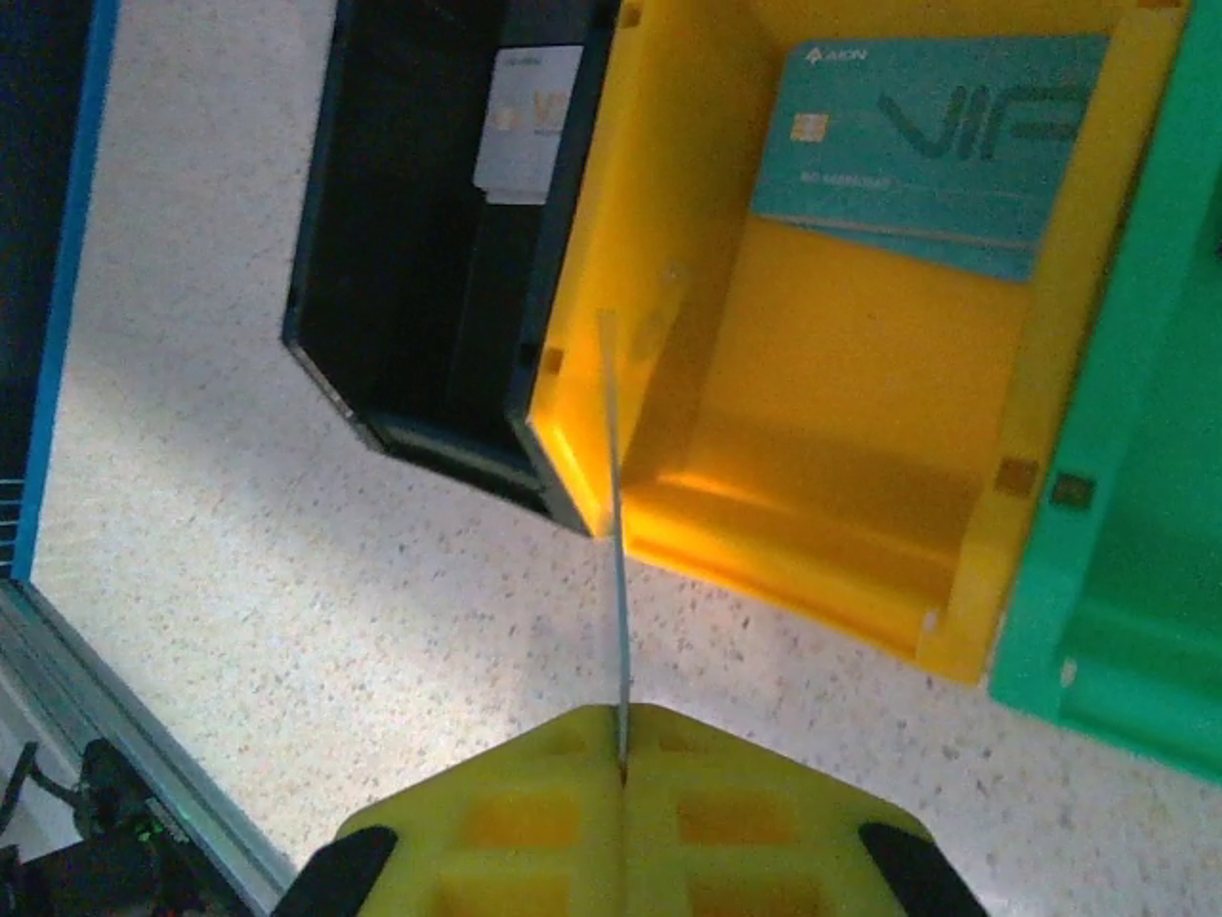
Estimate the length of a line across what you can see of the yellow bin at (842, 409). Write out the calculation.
Physical size ≈ 12.0 cm
Edges: (582, 191), (1081, 345)
Size in pixels = sqrt((1081 - 582)^2 + (345 - 191)^2) = 522 px
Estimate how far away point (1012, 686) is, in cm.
17.2
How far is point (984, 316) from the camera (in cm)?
21.0
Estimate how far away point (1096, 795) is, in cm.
19.9
